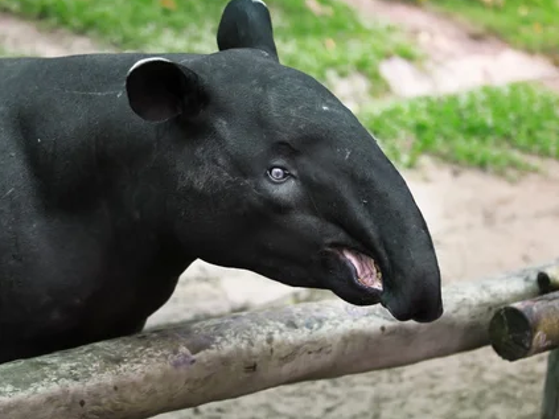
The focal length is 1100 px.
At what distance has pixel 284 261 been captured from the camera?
2547 mm

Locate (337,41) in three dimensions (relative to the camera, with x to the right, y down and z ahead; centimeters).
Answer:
(48, -138, 902)

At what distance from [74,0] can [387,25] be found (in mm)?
2806

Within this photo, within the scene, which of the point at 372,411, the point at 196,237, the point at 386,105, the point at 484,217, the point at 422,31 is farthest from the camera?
the point at 422,31

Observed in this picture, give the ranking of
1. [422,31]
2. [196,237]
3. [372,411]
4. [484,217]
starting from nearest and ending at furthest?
1. [196,237]
2. [372,411]
3. [484,217]
4. [422,31]

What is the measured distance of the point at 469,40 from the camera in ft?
33.0

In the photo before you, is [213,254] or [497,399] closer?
[213,254]

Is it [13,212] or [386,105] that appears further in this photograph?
[386,105]

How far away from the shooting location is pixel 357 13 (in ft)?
32.1

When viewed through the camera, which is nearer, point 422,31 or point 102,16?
point 102,16

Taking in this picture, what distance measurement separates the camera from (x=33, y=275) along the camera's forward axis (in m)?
2.70

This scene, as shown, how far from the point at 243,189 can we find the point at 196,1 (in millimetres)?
6660

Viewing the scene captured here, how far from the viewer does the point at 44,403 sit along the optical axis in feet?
8.88

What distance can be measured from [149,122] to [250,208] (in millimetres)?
335

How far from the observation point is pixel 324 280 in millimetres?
2508

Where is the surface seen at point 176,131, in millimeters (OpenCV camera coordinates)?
(-243, -184, 2599)

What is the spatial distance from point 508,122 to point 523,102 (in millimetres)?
425

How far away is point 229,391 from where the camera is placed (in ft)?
10.3

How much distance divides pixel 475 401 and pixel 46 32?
182 inches

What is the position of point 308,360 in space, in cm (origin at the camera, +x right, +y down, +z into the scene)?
(9, 46, 334)

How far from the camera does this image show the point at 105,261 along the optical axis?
2729 millimetres

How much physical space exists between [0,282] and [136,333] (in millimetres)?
425

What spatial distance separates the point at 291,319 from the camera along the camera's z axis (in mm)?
3331
